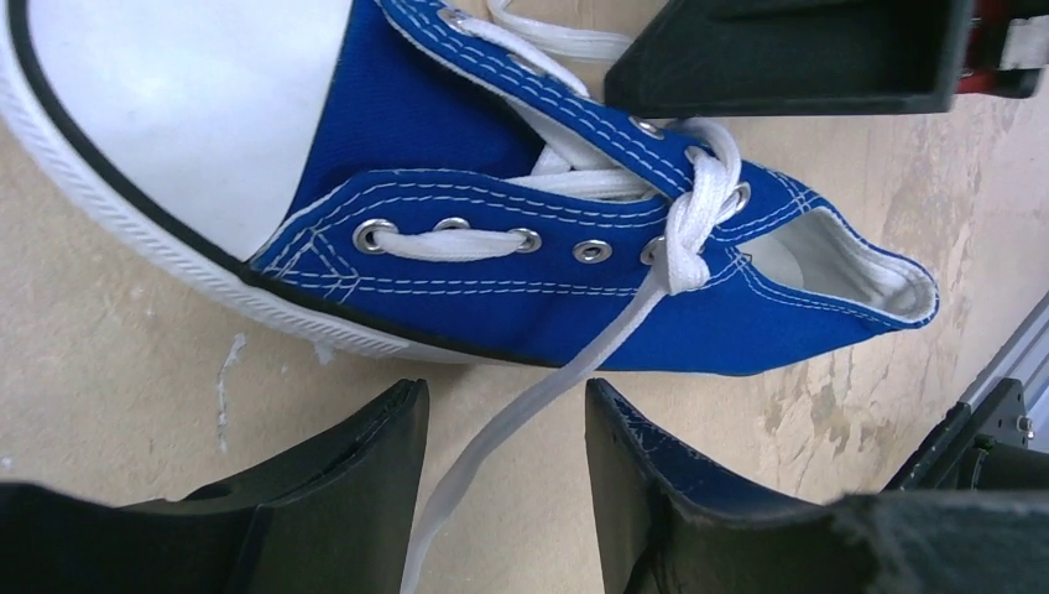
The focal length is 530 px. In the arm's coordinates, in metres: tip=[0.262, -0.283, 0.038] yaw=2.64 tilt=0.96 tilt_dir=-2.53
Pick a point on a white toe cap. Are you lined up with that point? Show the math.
White toe cap: pixel (173, 111)
Going straight down, the gripper lands at: (462, 379)
Gap right in the picture: about -0.077 m
Gap up in the picture: about 0.059 m
Picture right, in the arm's axes = (cos(yaw), sin(yaw)) = (cos(2.64), sin(2.64)) = (-0.877, 0.481)
Picture up, in the arm's axes = (-sin(yaw), cos(yaw)) = (-0.481, -0.877)
Move = gap right * picture right + gap up * picture up = -0.077 * (-0.877, 0.481) + 0.059 * (-0.481, -0.877) = (0.039, -0.089) m
Target = tip + move = (0.262, -0.283) + (0.039, -0.089) = (0.301, -0.372) m
Distance to move = sqrt(0.039^2 + (-0.089)^2) = 0.097 m
Lined up (within 0.02 m)? 0.097 >= 0.02, so no
